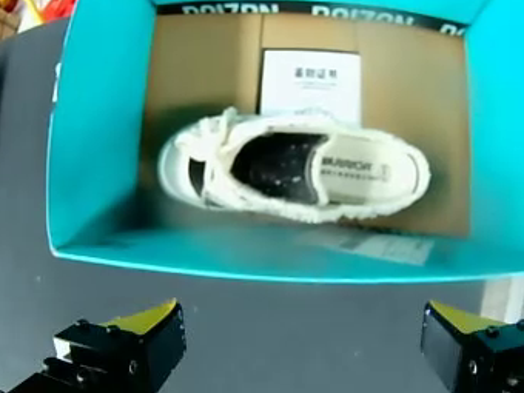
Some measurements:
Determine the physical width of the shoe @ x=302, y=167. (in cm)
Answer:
8.7
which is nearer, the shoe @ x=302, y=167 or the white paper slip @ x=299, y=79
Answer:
shoe
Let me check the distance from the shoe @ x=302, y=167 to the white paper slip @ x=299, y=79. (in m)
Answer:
0.138
